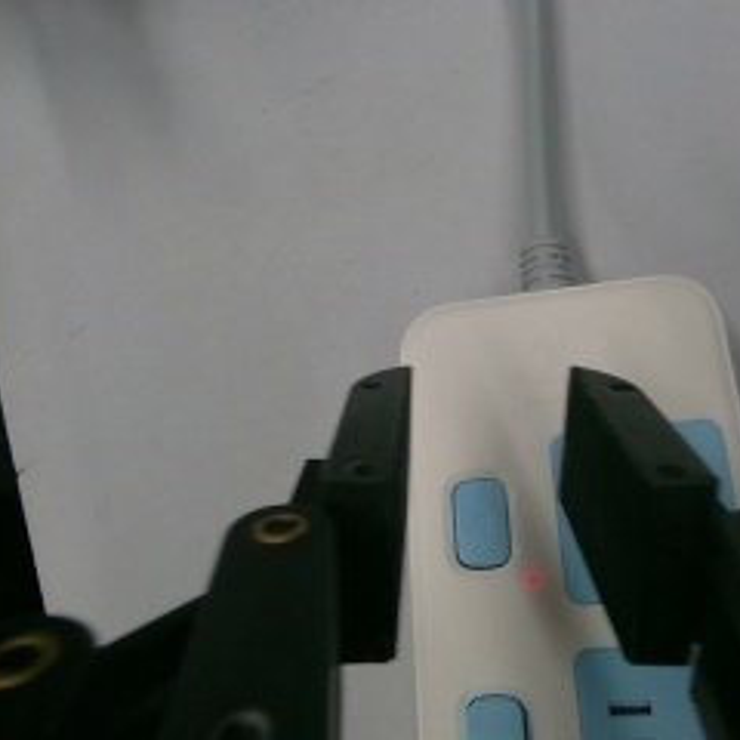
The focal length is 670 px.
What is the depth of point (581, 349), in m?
0.142
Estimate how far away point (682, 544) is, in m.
0.073
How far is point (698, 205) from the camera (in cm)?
17.5
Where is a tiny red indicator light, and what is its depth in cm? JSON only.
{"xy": [531, 584], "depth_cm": 13.2}
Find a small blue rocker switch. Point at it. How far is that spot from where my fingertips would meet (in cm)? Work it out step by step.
Where the fingertips would meet: at (473, 421), depth ~ 11.2 cm
Small blue rocker switch: at (479, 519), depth ~ 13.7 cm
Forward = object depth - fingertip depth = 13.7 - 11.2 = 2.5 cm
Right of the fingertips ~ 0.3 cm
Down from the fingertips ~ 2.2 cm
Distance = sqrt(forward**2 + right**2 + down**2) = sqrt(2.5**2 + 0.3**2 + 2.2**2) = 3.3 cm
